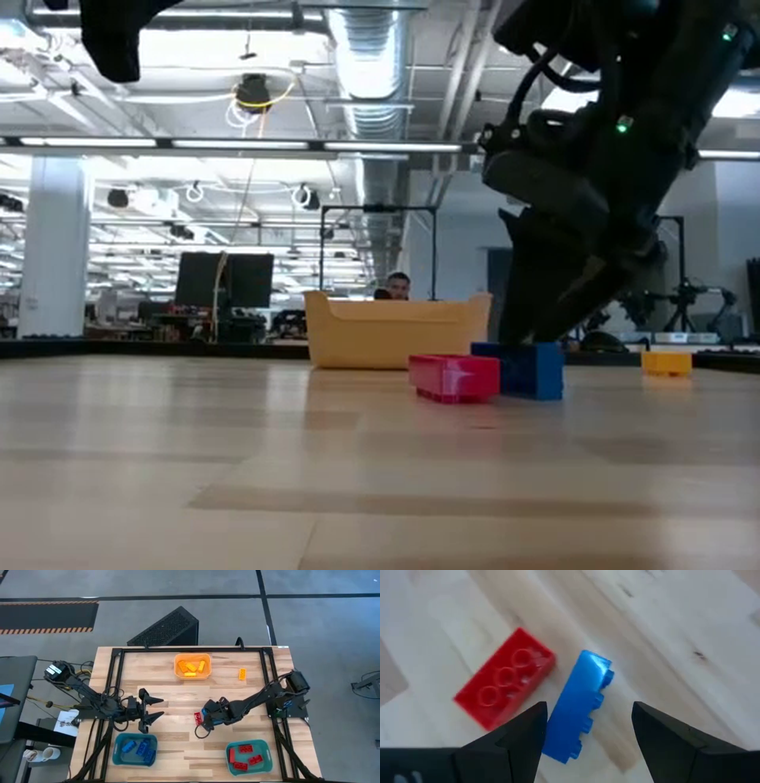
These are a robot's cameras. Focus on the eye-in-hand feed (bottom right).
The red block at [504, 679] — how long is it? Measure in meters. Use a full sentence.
At its longest, the red block at [504, 679] measures roughly 0.062 m.
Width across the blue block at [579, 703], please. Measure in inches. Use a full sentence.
In reality, the blue block at [579, 703] is 0.8 in wide.
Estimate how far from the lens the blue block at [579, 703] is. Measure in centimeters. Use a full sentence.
The blue block at [579, 703] lies at roughly 10.8 cm from the camera.
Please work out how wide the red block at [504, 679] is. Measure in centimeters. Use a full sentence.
Edge to edge, the red block at [504, 679] spans 3.5 cm.
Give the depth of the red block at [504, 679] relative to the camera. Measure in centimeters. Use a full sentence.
The distance from the camera to the red block at [504, 679] is 12.1 cm.
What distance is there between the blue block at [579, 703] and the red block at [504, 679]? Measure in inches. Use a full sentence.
The distance separating the blue block at [579, 703] and the red block at [504, 679] is roughly 2.0 in.
